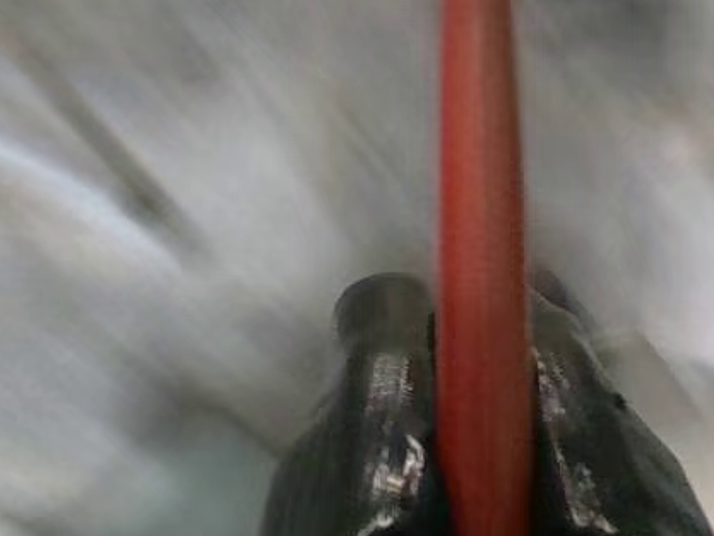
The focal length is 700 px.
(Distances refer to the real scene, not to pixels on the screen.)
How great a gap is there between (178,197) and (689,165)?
491 mm

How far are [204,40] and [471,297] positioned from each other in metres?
0.701

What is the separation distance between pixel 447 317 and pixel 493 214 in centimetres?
1.1

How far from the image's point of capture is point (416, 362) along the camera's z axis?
0.069 meters

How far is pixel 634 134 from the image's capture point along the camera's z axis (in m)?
0.619

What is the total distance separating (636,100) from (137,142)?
49.0 cm

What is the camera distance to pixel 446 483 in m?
0.060

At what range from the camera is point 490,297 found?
0.064 metres

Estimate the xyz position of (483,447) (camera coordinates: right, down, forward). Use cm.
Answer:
(1.1, 1.6, 6.0)

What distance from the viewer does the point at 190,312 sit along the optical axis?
729mm

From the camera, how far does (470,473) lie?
0.197 feet

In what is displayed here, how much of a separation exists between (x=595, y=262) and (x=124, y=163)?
48.0 cm

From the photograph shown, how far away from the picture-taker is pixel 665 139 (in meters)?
0.614

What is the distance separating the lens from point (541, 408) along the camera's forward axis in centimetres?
6.3

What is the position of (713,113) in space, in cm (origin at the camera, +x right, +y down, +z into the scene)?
(32.1, -13.9, 60.7)

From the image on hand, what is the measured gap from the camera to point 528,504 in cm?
6.0

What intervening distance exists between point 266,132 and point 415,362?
0.643 metres

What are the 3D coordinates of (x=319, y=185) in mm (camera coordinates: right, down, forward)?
(-35, -79, 677)
